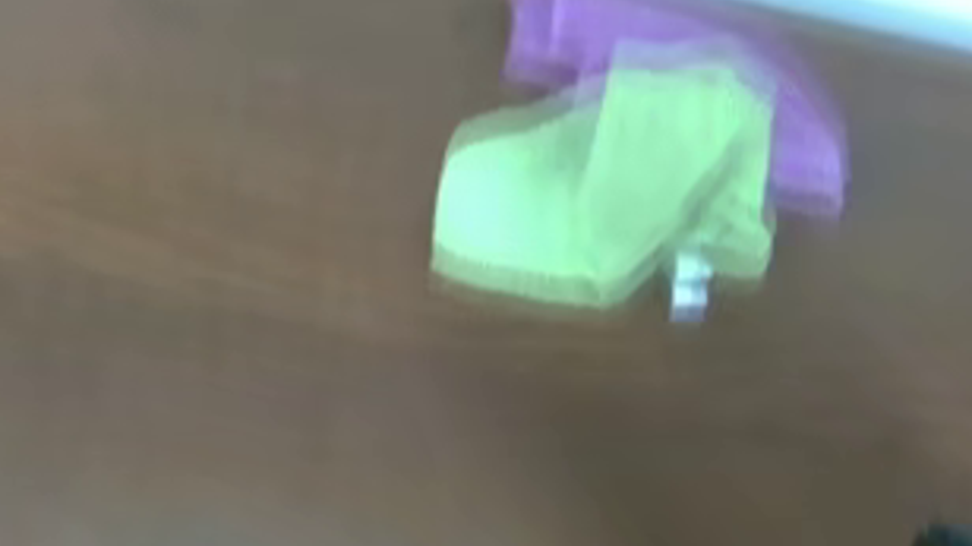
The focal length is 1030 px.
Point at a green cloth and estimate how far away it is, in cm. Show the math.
Pixel: (610, 181)
Opposite edges: (443, 184), (765, 184)
Apparent size = 765 - 443 = 322 px
Physical size ~ 19.0 cm
Distance = focal length * physical size / apparent size = 1030 * 19.0 / 322 = 60.8 cm
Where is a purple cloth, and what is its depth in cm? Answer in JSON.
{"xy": [582, 14], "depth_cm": 64.8}
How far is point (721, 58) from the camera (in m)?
0.65
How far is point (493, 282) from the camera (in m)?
0.58
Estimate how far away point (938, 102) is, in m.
0.72
